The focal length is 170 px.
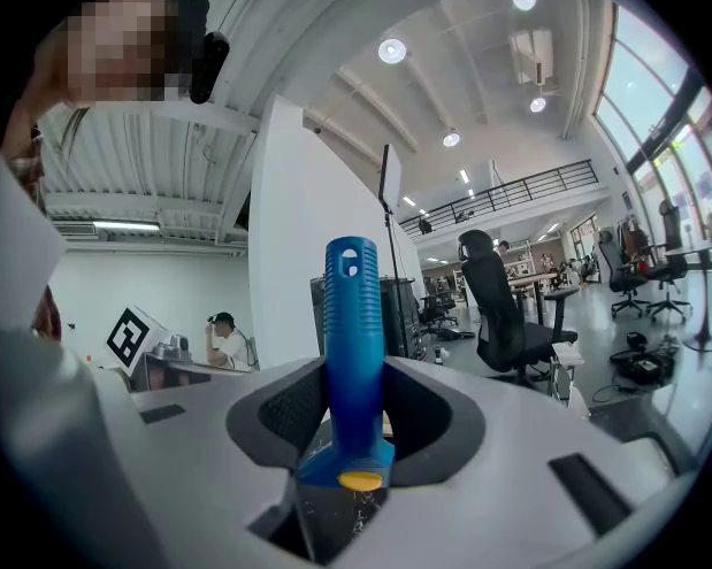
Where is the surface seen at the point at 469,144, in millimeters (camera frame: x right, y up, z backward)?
(3728, 4530, -4040)

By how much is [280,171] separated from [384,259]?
7.626ft

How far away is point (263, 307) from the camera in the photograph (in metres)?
0.660

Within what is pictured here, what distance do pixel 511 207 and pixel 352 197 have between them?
178.39 inches

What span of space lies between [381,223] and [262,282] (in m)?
2.865

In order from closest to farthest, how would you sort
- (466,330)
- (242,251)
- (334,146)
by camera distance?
(466,330) → (242,251) → (334,146)

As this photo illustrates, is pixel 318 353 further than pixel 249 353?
No

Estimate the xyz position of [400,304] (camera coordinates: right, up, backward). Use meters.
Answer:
(0.263, -0.116, -0.998)

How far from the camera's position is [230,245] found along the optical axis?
3147mm

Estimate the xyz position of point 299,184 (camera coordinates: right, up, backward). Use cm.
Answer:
(-32.3, 56.9, -87.6)

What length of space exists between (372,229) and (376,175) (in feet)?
15.554

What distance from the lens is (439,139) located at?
4.481 meters

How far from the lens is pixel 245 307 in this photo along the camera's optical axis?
3.606 meters

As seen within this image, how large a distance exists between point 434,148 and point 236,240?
674.8cm

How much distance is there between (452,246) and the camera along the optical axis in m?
5.356

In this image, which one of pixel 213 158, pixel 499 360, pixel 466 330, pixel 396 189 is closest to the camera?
pixel 499 360

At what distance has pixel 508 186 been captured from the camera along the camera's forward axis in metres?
3.797

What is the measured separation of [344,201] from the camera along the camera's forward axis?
95.95 inches

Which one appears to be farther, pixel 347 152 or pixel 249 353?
pixel 347 152

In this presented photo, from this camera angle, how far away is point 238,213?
7.427ft

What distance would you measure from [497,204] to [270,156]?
5950mm

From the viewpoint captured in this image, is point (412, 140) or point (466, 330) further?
point (412, 140)

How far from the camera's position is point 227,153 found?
1408 millimetres
